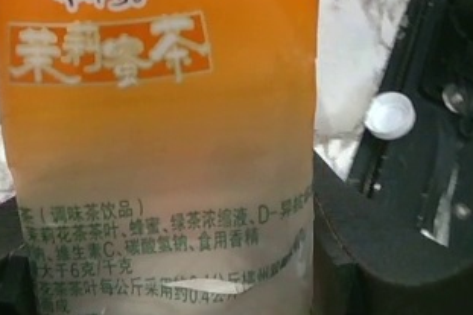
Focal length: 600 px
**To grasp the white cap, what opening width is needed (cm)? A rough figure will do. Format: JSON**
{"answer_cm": 4}

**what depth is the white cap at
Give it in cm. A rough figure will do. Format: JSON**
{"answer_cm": 49}

